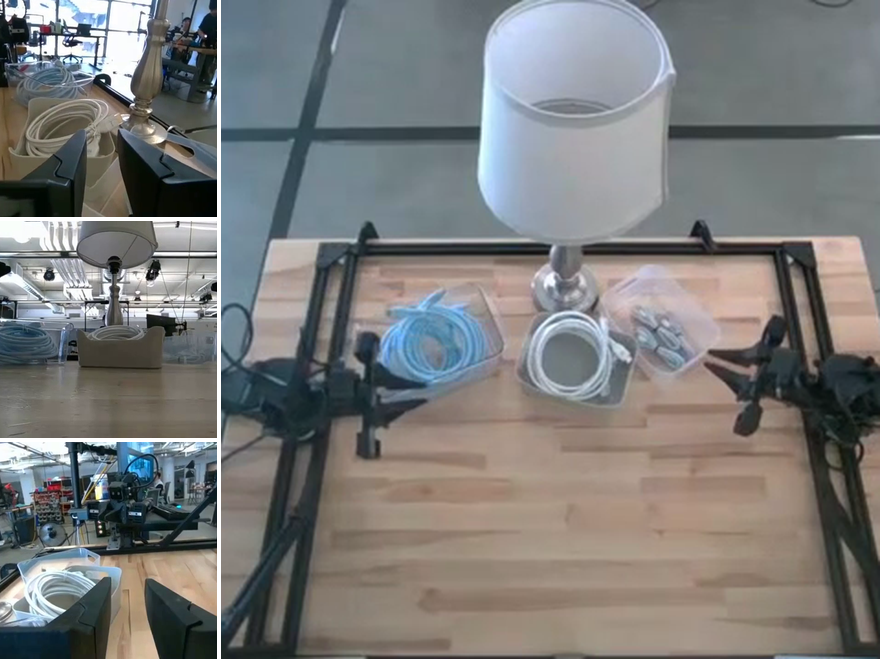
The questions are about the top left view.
Query: Depth reading at the silver stem located at 149,70 (inches)?
Result: 14.3 in
Query: In the gripper's frame of reference, is the USB bin located at 198,157 up or down from the jaws' axis, and how much (inches)?
Result: 4.9 in down
Query: How should I move, left or right, to get my gripper in line with the USB bin located at 198,157?
Result: right
Query: Is the USB bin located at 198,157 beyond where the jaws end up after a 3 in advance along their pointing direction?
Result: yes
